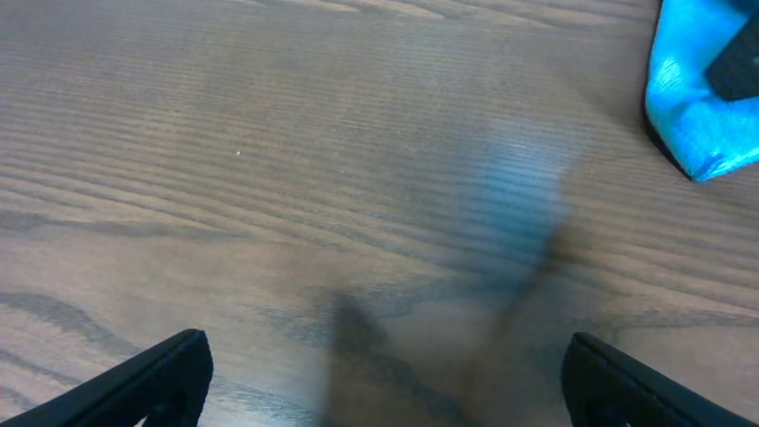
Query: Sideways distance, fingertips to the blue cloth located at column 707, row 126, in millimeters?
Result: right: 163 mm
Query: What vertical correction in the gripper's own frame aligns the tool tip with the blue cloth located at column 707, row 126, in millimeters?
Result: up: 28 mm
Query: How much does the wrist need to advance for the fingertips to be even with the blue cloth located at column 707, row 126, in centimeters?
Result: 12.0 cm
